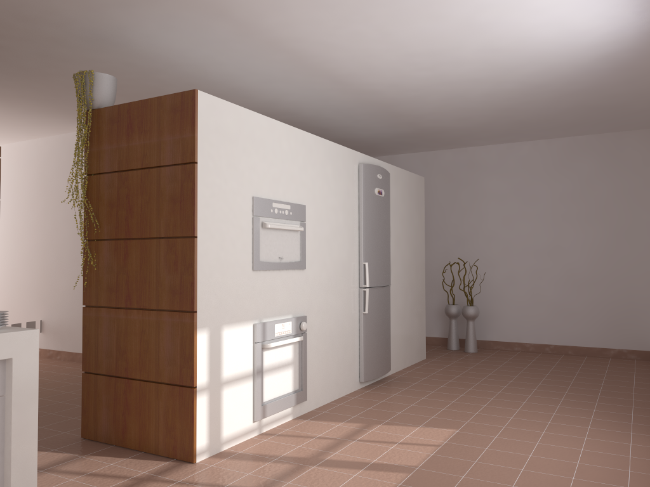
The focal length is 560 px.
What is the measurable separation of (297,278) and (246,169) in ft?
2.91

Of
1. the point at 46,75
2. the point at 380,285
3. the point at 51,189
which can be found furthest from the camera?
the point at 51,189

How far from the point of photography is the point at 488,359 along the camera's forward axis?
609 cm

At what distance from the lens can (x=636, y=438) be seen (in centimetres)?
337

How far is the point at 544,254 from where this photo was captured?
6580mm

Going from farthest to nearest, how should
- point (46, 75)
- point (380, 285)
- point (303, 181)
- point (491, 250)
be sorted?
1. point (491, 250)
2. point (380, 285)
3. point (46, 75)
4. point (303, 181)

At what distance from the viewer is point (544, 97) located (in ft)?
16.1

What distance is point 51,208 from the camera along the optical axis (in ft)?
20.7

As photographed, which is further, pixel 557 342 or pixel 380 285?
pixel 557 342

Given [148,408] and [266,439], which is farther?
[266,439]

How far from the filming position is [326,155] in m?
4.30

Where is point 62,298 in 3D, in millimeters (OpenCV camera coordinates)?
(-2884, 610, 6185)

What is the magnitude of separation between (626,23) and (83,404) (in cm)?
401

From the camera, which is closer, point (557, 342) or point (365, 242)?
point (365, 242)

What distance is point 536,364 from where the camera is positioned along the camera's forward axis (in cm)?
578

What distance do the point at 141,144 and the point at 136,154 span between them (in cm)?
7

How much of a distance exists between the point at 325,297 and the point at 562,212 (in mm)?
3628

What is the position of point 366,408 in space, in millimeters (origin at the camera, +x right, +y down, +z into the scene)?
(301, 1197, 4075)

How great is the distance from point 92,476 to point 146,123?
1895mm

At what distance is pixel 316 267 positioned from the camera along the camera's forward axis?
4.13 m

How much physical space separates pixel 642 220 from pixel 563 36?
335 centimetres

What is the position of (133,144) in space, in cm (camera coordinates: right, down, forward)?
(-111, -57, 325)

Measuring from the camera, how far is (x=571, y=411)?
13.0ft
